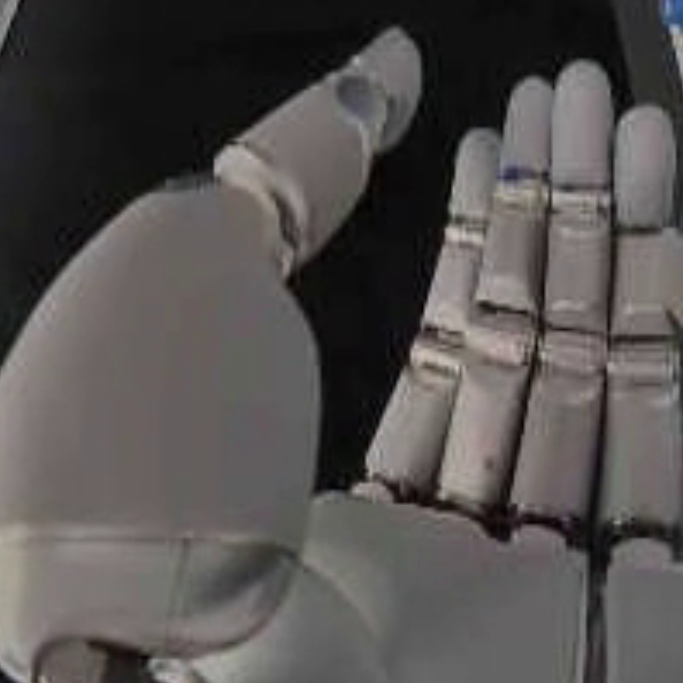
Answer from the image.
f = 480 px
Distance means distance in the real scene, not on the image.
Question: Tell me the distance between the spot at pixel (x=25, y=305) and the spot at pixel (x=243, y=43).
Answer: Close to 71.1 cm.

Question: In this picture, how far from the camera is the spot at pixel (x=25, y=305)?
Answer: Roughly 97.4 cm.

Question: The spot at pixel (x=243, y=43) farther than the spot at pixel (x=415, y=18) by?
Answer: 12.5 cm more distance.

Question: Which object lies further away from the lens, the spot at pixel (x=25, y=170) or the spot at pixel (x=284, y=12)?
Answer: The spot at pixel (x=25, y=170), it's more distant.

Question: distance from camera to the spot at pixel (x=129, y=150)?
Answer: Maybe 93.1 cm.

Question: How far is the spot at pixel (x=415, y=18) from the spot at pixel (x=8, y=208)?
Answer: Approximately 110.0 cm.

